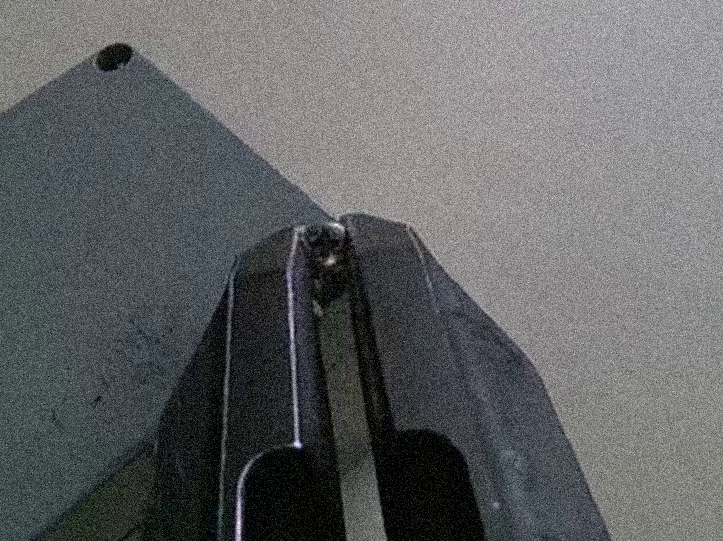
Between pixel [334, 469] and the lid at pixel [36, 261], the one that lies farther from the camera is the lid at pixel [36, 261].
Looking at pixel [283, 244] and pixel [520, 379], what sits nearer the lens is pixel [520, 379].
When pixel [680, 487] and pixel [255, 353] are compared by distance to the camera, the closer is pixel [255, 353].
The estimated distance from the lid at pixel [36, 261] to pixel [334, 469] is 6.4 cm.
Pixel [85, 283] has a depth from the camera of 10.7 cm.
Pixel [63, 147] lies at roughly 12.2 cm from the camera.
